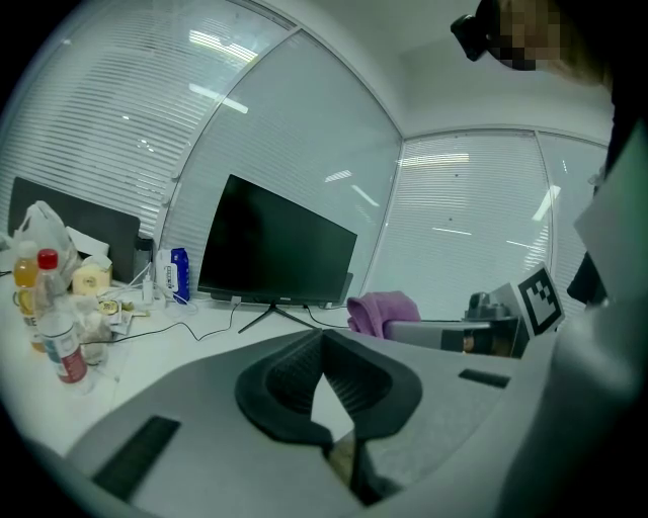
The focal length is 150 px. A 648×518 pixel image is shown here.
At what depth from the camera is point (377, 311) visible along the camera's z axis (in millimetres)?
156

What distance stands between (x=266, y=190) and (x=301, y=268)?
0.313 metres

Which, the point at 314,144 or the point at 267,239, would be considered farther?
the point at 314,144

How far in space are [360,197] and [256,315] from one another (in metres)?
0.918

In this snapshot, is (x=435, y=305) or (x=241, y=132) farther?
(x=435, y=305)

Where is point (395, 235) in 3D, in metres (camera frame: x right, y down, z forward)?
(0.565, -0.172, 1.129)

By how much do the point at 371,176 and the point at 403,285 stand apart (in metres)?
0.819

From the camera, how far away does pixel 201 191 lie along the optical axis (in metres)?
0.453

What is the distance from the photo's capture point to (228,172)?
0.494 meters

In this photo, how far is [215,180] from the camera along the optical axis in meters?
0.473

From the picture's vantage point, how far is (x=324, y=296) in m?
0.708

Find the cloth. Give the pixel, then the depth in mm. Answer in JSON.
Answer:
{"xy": [381, 309], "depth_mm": 158}

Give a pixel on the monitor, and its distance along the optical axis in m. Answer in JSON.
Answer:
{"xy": [274, 252], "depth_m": 0.520}

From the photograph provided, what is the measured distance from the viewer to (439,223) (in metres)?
0.889

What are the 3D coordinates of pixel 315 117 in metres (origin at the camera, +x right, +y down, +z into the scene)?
(-0.042, -0.738, 0.643)

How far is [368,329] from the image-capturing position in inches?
5.85

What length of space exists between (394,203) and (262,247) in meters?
1.131

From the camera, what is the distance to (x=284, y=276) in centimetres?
56.0

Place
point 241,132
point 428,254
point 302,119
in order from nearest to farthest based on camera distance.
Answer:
1. point 241,132
2. point 302,119
3. point 428,254
